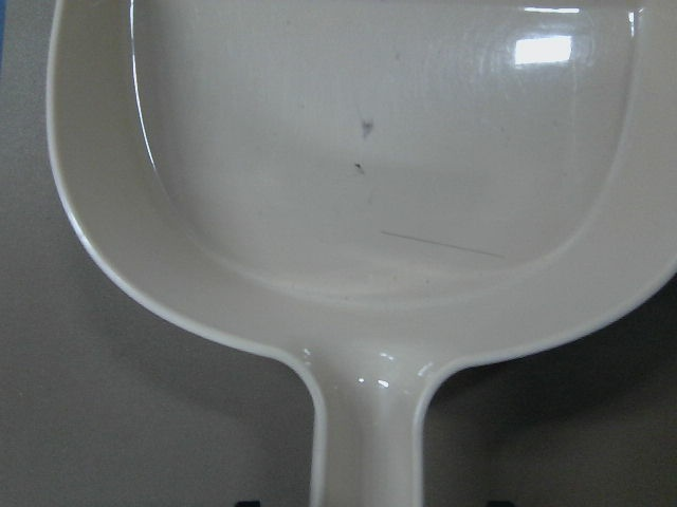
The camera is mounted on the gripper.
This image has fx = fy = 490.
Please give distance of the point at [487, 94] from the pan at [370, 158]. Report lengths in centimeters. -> 5.4 cm
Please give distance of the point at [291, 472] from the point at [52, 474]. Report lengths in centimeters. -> 9.7 cm
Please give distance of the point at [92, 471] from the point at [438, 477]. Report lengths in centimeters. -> 13.7 cm
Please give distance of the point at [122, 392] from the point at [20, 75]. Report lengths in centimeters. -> 14.1 cm
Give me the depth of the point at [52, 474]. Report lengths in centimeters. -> 19.7 cm
